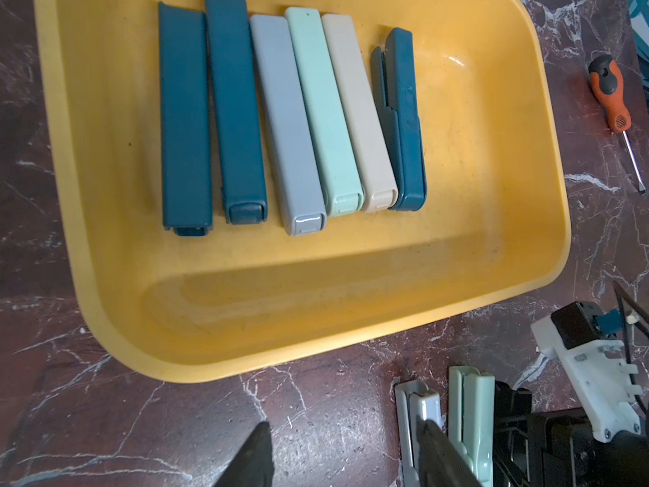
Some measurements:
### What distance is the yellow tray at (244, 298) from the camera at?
0.221 metres

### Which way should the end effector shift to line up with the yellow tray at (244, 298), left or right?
left

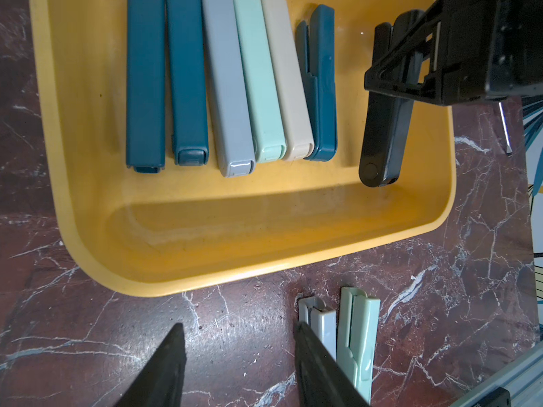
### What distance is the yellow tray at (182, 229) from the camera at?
0.206 metres

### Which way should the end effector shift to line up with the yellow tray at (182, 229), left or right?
left

